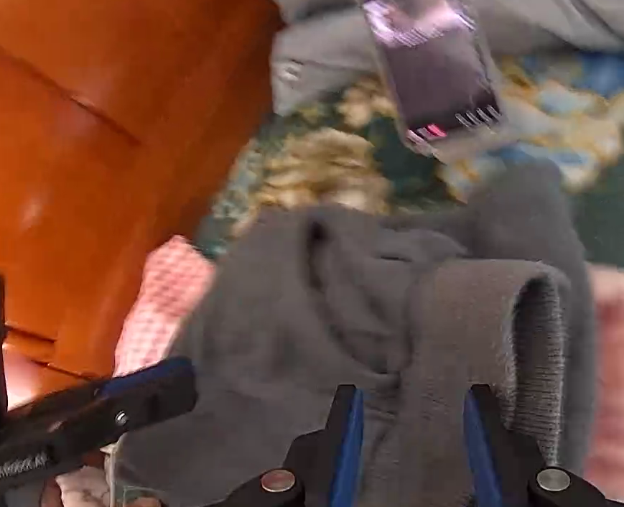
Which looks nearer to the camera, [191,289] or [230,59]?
[191,289]

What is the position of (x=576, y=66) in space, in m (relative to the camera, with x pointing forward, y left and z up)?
(0.267, -0.189, 0.147)

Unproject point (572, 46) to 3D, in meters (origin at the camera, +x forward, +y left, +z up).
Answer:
(0.268, -0.188, 0.165)

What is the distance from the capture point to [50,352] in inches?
19.27

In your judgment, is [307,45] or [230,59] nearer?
[307,45]

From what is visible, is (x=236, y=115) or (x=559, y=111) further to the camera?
(x=236, y=115)

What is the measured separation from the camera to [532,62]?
0.291 meters

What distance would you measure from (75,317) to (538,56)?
573 millimetres

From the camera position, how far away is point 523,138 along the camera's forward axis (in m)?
0.270

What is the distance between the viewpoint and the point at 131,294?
54.5cm

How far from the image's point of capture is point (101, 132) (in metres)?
0.484

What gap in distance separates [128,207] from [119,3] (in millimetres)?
258

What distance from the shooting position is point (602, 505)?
54mm

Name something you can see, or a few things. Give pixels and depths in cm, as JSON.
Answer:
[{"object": "phone", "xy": [428, 39], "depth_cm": 27.4}]

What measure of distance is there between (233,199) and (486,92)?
330 millimetres

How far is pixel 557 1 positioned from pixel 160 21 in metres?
0.453

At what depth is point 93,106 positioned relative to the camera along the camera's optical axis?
0.468 meters

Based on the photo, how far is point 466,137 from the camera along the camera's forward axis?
0.947 ft
